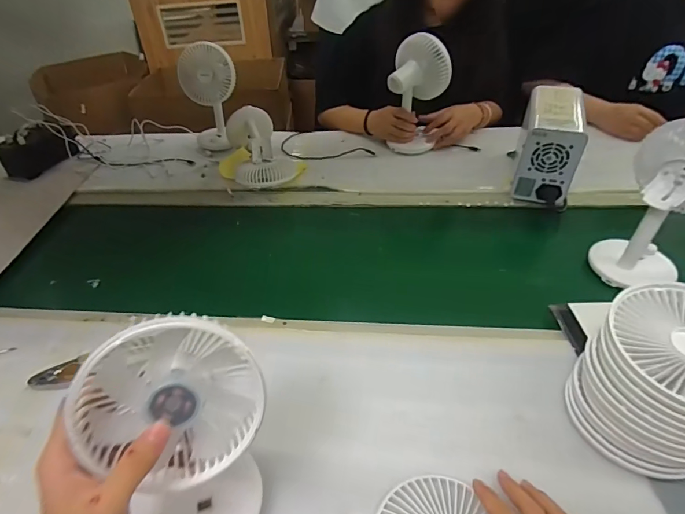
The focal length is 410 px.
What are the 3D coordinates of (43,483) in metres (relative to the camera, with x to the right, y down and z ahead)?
(-0.194, 0.147, 0.252)

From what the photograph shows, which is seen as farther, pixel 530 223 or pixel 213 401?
pixel 530 223

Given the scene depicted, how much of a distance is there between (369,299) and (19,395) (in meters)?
0.64

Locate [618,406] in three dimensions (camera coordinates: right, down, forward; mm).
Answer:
(253, 138, 409)

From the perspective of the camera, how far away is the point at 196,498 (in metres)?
0.38

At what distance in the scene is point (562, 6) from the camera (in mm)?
1175

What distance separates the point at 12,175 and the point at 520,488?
119.8cm

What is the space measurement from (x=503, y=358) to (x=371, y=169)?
21.70 inches

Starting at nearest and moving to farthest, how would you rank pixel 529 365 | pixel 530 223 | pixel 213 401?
1. pixel 213 401
2. pixel 529 365
3. pixel 530 223

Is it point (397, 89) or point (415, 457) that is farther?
point (397, 89)

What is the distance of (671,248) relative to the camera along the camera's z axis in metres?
0.74

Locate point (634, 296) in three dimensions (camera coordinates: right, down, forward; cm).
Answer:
(28.7, 3.9, 43.8)

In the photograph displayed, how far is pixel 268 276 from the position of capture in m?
0.84

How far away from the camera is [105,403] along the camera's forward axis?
0.29 metres

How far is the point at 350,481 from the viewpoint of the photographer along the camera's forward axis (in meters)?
0.43

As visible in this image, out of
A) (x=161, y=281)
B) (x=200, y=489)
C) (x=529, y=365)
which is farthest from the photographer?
(x=161, y=281)

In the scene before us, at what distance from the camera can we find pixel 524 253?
861mm

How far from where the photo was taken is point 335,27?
151.9 cm

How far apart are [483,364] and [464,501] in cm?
17.7

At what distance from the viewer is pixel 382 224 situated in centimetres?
89.8

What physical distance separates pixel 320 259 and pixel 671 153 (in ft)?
1.91

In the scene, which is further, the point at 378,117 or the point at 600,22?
the point at 600,22

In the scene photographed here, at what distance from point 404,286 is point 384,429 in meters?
0.48
